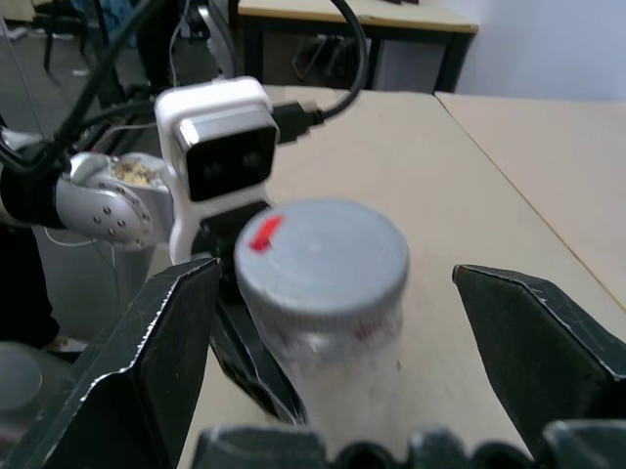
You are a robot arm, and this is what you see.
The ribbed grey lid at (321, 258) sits 0.11m from the camera.
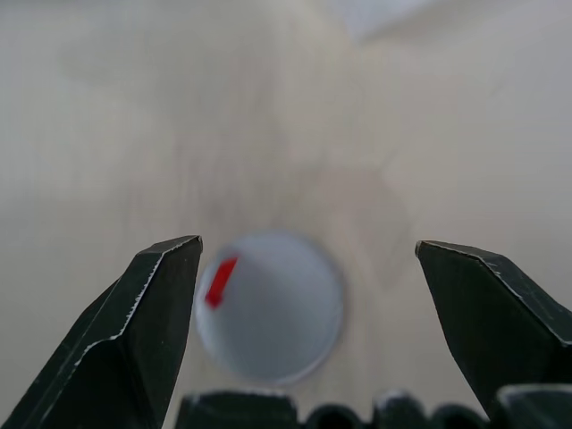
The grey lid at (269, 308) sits 0.12m from the camera.
